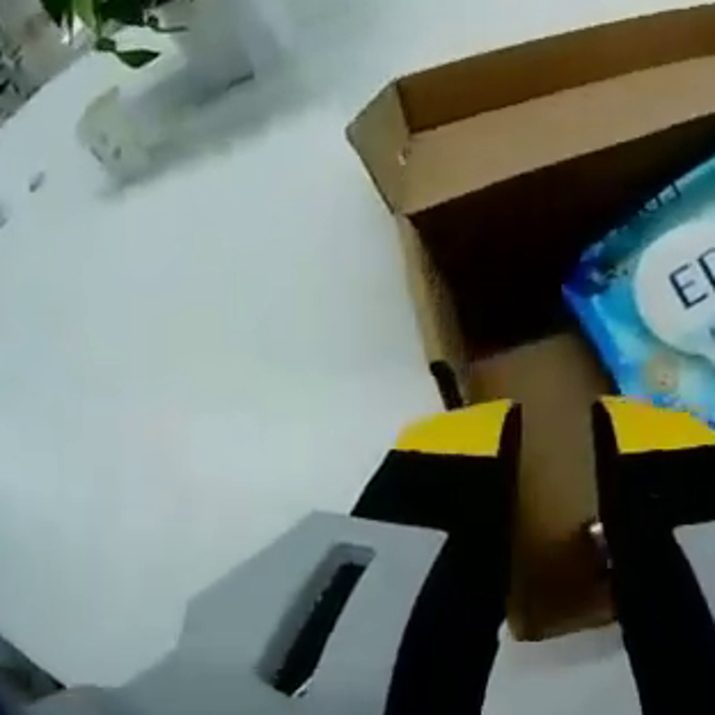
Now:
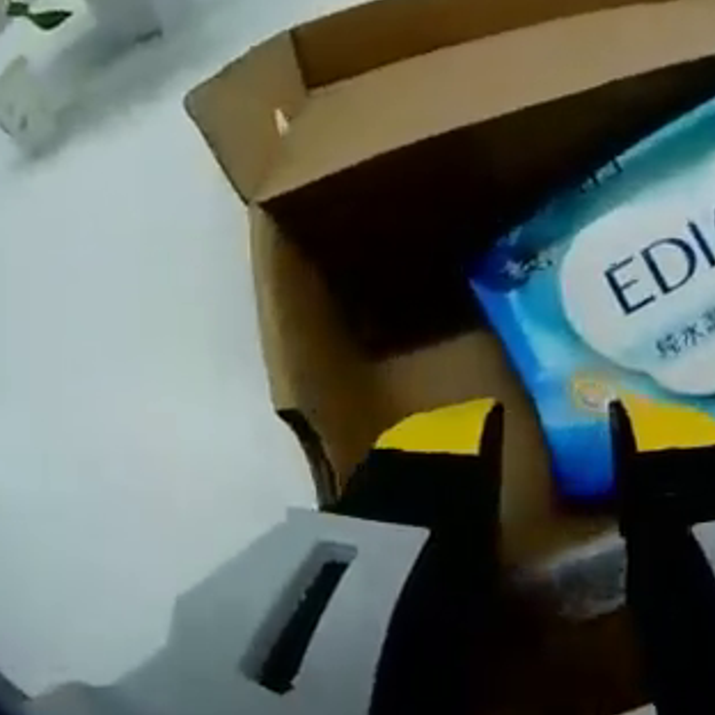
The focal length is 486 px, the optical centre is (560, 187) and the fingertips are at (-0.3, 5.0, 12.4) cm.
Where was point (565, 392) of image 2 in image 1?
[640, 373]
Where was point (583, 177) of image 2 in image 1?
[649, 199]
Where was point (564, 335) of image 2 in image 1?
[637, 328]
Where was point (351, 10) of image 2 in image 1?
[449, 65]
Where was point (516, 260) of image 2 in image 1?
[599, 269]
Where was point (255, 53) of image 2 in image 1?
[382, 97]
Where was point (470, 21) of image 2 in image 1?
[552, 76]
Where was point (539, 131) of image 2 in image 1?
[616, 164]
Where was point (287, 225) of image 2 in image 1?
[424, 237]
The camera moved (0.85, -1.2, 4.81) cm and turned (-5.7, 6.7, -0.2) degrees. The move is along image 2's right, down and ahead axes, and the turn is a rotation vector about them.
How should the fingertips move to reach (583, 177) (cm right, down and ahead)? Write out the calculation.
In image 1: (649, 199)
Lens distortion: small
With the camera's turn undone = (649, 199) rotated by (5.7, -6.7, 0.2) degrees = (591, 151)
Disparity in y = 151 - 177 = -26 px
Pixels from centre = 151 - 187 = -36 px
Depth = (focal length × move down - pixels from centre × move ahead) / disparity = (486 × (-1.2) - (-36) × 4.81) / (-26) = (-583.2 - (-173.16)) / (-26) = -410.04 / (-26) = 15.8 cm
Right of the camera = (x - centre x) × depth / focal length = (583 - 560) × 15.8 / 486 = 0.7 cm
Down from the camera = (y - centre y) × depth / focal length = (177 - 187) × 15.8 / 486 = -0.3 cm
Offset = (right, down, depth) - fingertips = (0.7, -0.3, 15.8) - (-0.3, 5.0, 12.4) = (1.0, -5.3, 3.4) cm
Would the fingertips close on that exact spot? no
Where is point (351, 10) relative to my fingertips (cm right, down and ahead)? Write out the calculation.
In image 1: (449, 65)
Lens distortion: too large to triangulate
Depth by eye ≈ 23.9 cm
Right of the camera ≈ -11.6 cm
Down from the camera ≈ -9.8 cm
Offset = (right, down, depth) - fingertips = (-11.6, -9.8, 23.9) - (-0.3, 5.0, 12.4) = (-11.3, -14.8, 11.5) cm
Would the fingertips close on that exact spot? no
